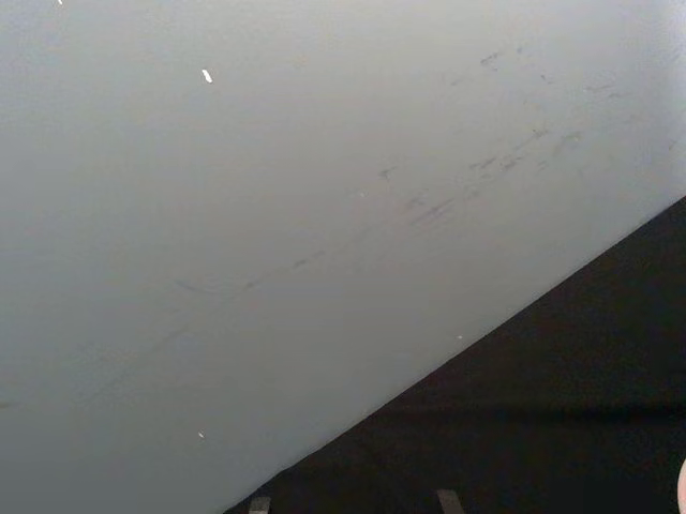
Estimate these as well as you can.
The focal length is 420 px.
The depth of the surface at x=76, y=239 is 31.9 cm.
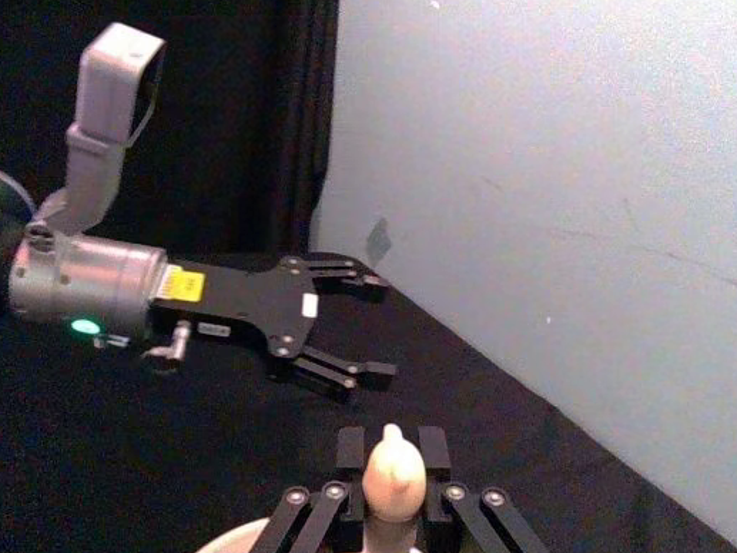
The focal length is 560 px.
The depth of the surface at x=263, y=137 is 94.4 cm.
